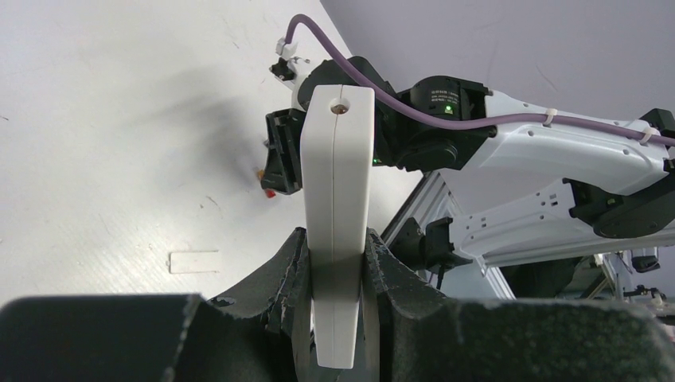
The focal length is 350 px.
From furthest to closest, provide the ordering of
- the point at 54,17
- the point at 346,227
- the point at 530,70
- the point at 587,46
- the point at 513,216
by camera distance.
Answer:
the point at 530,70, the point at 587,46, the point at 513,216, the point at 54,17, the point at 346,227

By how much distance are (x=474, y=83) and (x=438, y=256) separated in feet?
1.046

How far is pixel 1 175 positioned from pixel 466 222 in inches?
22.29

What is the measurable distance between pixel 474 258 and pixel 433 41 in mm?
461

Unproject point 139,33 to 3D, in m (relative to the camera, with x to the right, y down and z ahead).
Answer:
(-0.263, -0.209, 0.442)

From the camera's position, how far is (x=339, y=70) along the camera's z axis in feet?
1.024

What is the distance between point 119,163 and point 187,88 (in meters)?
0.143

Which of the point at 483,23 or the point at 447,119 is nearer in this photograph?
the point at 447,119

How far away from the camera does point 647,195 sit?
1.070ft

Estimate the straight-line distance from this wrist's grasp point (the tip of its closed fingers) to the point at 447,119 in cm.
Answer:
20.1

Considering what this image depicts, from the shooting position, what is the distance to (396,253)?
675 millimetres

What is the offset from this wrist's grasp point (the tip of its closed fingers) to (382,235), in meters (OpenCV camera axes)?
(0.078, 0.060, 0.521)

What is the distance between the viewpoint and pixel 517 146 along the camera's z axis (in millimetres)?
311

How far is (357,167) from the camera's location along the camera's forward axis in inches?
3.71

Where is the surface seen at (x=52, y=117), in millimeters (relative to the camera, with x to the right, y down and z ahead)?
(-301, -80, 353)

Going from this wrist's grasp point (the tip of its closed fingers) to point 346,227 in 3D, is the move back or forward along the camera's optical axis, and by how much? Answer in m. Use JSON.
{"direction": "back", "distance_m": 0.040}

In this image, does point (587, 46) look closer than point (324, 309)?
No

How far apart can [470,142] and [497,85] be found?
1.595 feet

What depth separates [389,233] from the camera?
26.94 inches

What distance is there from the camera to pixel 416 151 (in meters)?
0.318

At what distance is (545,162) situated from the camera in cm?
32.4

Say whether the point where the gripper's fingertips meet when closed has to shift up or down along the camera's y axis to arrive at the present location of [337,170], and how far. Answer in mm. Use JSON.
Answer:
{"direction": "up", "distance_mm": 25}

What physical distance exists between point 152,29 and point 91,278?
327 mm

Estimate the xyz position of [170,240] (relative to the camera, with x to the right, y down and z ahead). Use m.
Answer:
(-0.200, 0.054, 0.400)

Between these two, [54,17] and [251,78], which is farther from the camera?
[251,78]

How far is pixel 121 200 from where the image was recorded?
0.376 metres

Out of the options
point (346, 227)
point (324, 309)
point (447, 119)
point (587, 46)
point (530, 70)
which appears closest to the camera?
point (346, 227)
